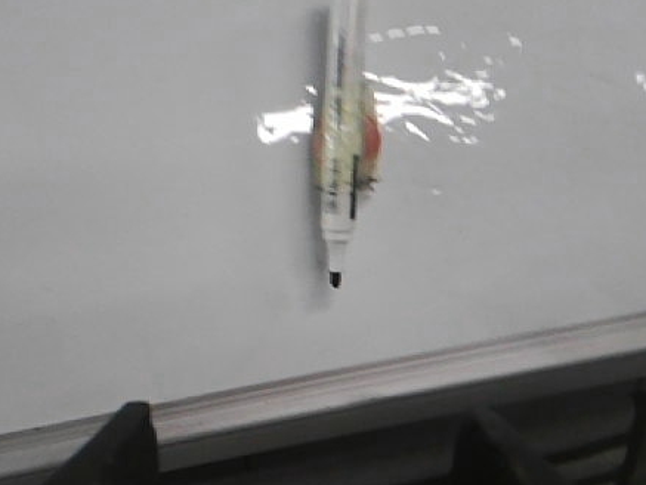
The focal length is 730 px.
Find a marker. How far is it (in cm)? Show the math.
Pixel: (343, 99)
Edge pixels: (321, 121), (362, 123)
Size in pixels = √((362 − 321)² + (123 − 121)²) = 41 px
Physical size ≈ 1.7 cm
Distance from the camera = focal length × physical size ÷ size in pixels = 730 × 1.7 ÷ 41 = 30.3 cm
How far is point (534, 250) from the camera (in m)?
0.341
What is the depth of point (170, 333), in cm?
32.4
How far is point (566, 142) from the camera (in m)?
0.336
